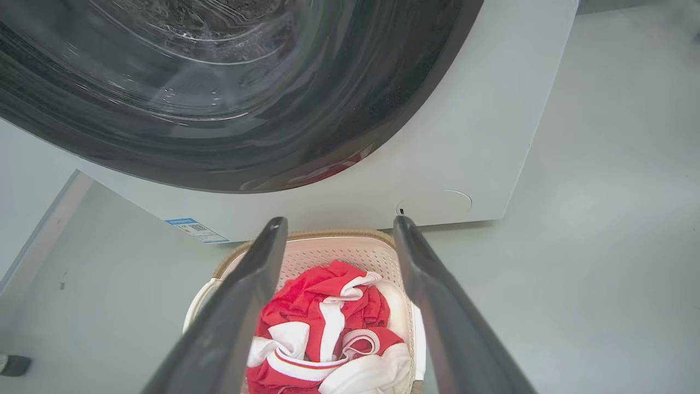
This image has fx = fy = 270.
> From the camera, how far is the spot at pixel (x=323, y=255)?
0.421 metres
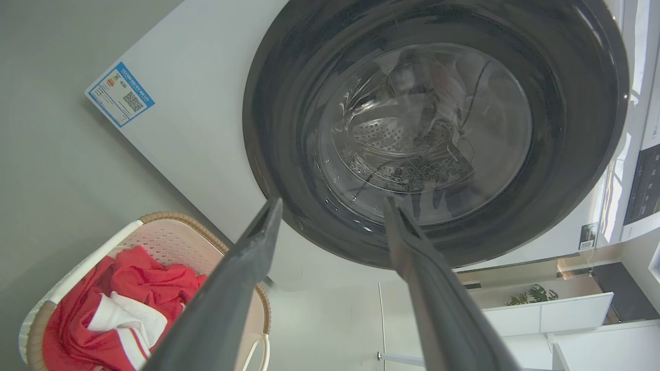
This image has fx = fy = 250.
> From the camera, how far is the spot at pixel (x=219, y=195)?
0.466 metres
